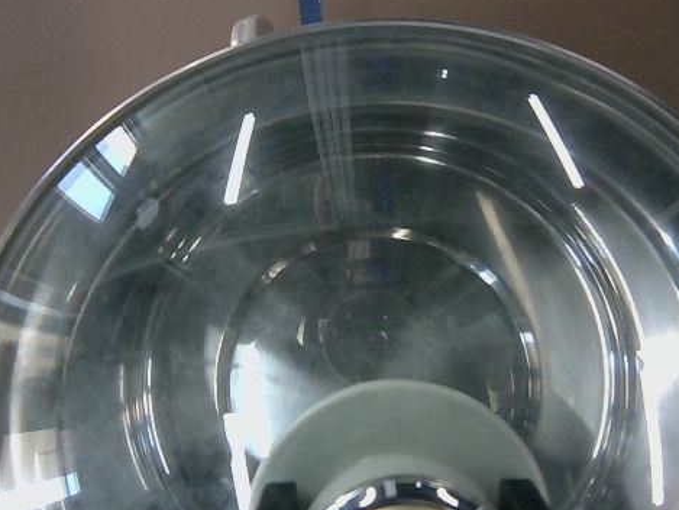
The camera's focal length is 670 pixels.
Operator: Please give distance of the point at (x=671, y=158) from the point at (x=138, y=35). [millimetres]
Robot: Estimated: 238 mm.
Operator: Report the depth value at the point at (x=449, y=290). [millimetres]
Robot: About 282 mm.
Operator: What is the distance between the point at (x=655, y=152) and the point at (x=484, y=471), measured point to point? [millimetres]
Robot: Somewhere around 101 mm.
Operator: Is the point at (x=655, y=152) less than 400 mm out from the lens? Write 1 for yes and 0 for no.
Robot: 1
